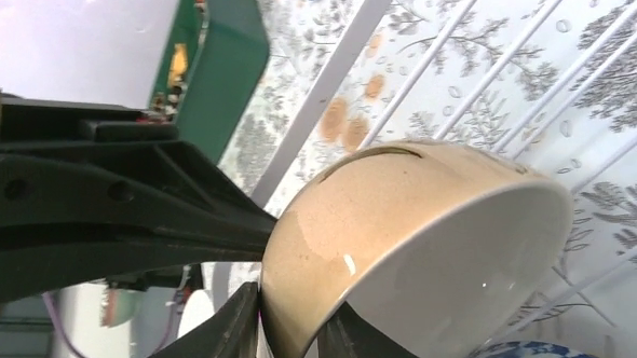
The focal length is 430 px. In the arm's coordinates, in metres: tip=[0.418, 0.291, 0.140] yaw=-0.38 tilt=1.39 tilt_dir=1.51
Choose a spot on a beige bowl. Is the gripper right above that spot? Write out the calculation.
Beige bowl: pixel (354, 247)
Going straight down, the gripper lands at: (430, 308)
Error right in the picture ~ 0.052 m (as if seen from straight overhead; perspective puts the point's pixel left of the landing spot)
Error up in the picture ~ 0.000 m
Picture right, in the arm's axes = (cos(yaw), sin(yaw)) = (cos(-0.38), sin(-0.38)) = (0.929, -0.371)
Picture up, in the arm's axes = (-sin(yaw), cos(yaw)) = (0.371, 0.929)
Move = error right * picture right + error up * picture up = 0.052 * (0.929, -0.371) + 0.000 * (0.371, 0.929) = (0.048, -0.019) m
Target = tip + move = (0.418, 0.291) + (0.048, -0.019) = (0.466, 0.272) m
Length of the move = sqrt(0.048**2 + (-0.019)**2) = 0.052 m
Lined up (within 0.02 m)? 0.052 >= 0.02, so no
